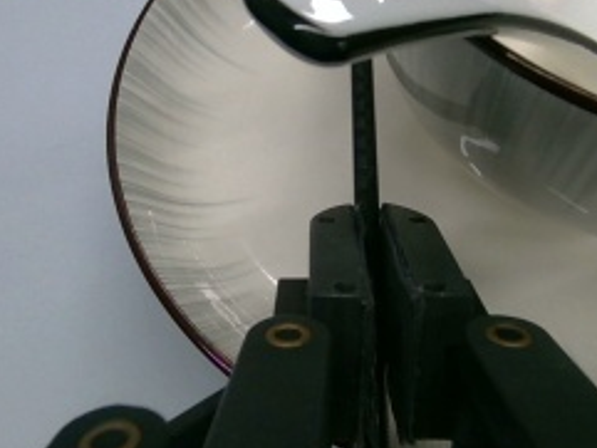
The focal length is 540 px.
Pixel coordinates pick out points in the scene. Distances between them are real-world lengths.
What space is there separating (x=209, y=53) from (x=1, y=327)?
3.67 inches

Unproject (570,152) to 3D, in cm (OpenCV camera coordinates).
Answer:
(3.9, -1.0, 7.5)

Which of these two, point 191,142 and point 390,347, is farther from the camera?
point 191,142

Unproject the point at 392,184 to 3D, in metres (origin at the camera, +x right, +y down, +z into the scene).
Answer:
(0.025, -0.010, 0.140)

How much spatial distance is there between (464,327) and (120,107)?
9.6cm

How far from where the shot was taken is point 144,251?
4.35 inches

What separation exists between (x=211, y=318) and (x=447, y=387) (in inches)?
1.96

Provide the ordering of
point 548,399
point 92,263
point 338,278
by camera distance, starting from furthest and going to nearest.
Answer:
1. point 92,263
2. point 338,278
3. point 548,399

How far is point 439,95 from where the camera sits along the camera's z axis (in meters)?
0.088

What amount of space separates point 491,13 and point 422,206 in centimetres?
7.4

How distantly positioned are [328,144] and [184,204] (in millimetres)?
43

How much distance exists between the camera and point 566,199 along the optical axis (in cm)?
8.7

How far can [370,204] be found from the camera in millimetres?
106

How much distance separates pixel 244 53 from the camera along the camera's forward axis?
0.159 metres

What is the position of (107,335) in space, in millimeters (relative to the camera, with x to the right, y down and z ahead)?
(-48, 28, 137)

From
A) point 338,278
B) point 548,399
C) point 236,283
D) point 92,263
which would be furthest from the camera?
point 92,263

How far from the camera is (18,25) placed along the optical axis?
195mm

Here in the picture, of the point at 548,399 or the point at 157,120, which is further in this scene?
the point at 157,120

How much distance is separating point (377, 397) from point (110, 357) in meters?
0.078

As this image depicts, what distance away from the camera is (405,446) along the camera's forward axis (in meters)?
0.079

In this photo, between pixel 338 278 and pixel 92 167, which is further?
pixel 92 167

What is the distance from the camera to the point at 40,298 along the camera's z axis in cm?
14.4

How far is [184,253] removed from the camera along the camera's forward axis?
4.69 inches
